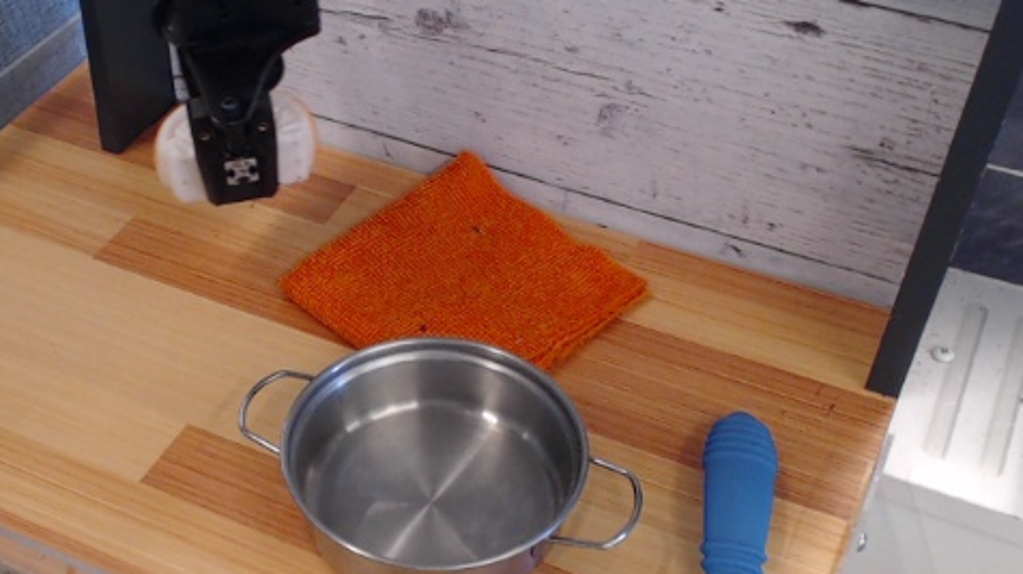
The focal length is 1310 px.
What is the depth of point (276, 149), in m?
0.448
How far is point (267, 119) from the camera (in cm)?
43.7
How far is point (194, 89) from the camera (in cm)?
48.5
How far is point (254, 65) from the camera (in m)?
0.425
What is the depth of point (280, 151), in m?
0.451
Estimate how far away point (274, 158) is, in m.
0.451
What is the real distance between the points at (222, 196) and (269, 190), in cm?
1.9
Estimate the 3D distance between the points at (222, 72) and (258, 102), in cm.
1.7
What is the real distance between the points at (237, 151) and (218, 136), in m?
0.016
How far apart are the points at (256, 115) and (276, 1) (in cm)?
3.7
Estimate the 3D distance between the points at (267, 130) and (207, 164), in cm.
2.4
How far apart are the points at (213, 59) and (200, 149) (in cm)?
3.1
